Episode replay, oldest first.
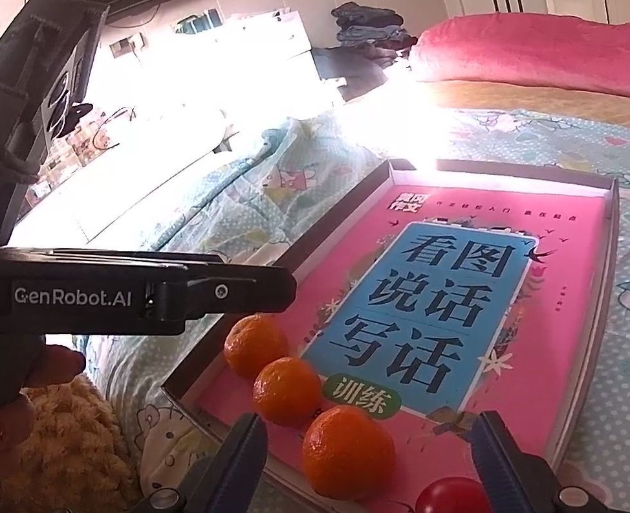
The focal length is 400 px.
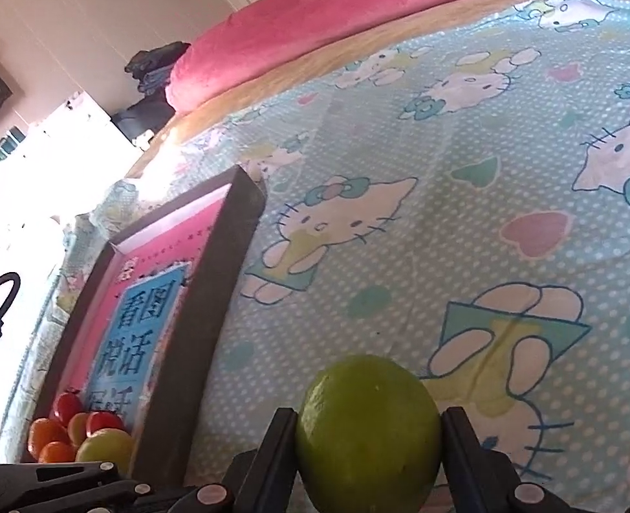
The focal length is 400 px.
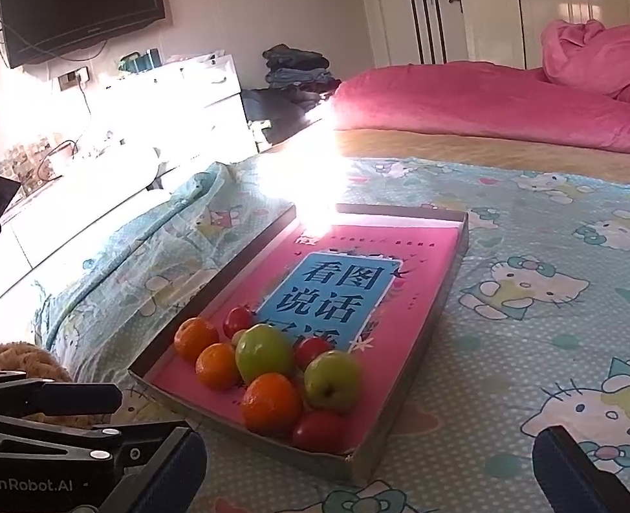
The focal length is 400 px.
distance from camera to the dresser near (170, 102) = 143.7 centimetres
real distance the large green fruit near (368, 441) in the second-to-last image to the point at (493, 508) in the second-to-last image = 3.7 centimetres
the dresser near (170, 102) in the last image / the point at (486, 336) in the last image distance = 151.8 centimetres
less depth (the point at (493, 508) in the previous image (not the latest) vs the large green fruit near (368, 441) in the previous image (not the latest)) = The point at (493, 508) in the previous image (not the latest)
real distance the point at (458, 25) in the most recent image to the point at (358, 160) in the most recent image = 290.0 centimetres
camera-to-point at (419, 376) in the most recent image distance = 27.8 centimetres
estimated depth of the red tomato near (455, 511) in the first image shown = 11.9 centimetres
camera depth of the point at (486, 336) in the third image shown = 29.2 centimetres
